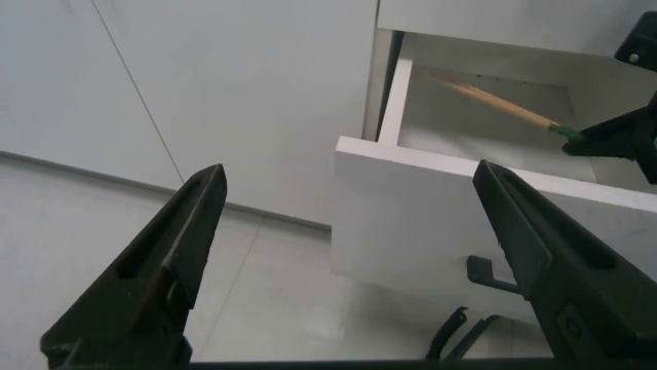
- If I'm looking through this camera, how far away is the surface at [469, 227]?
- 273 millimetres
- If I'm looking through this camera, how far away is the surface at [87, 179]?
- 855 millimetres
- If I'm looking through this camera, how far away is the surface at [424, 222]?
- 283 millimetres
